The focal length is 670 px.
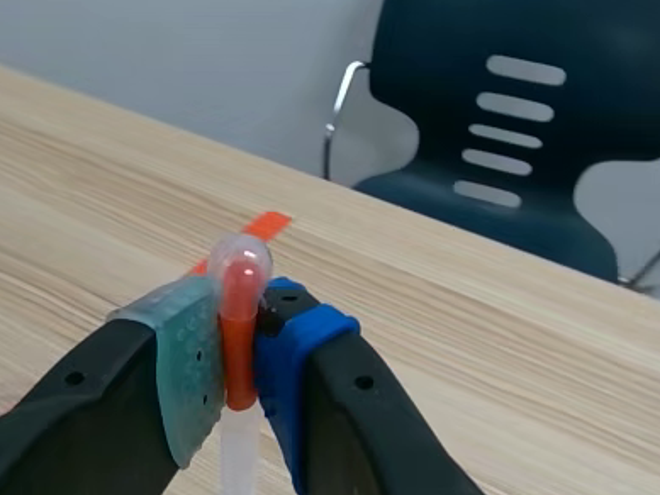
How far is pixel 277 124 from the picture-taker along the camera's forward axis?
1.129 m

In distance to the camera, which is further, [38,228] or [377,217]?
[377,217]

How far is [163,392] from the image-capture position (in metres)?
0.096

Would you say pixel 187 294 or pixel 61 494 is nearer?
pixel 61 494

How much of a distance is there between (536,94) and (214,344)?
971 millimetres

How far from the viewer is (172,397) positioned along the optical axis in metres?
0.099

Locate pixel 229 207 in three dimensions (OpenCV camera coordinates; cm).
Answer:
(-6.8, -2.7, 45.2)

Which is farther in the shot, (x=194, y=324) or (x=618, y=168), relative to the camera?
(x=618, y=168)

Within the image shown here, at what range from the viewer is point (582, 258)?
1.021 metres

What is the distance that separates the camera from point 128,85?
104.6cm

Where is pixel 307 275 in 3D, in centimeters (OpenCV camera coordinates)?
(-1.3, 1.7, 39.9)

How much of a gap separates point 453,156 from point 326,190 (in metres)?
0.660

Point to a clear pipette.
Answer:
(236, 461)

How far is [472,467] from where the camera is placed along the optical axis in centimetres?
29.6

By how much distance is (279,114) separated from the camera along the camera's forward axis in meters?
1.119

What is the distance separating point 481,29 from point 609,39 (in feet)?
0.563

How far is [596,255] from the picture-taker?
3.356 ft

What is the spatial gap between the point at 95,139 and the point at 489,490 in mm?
383
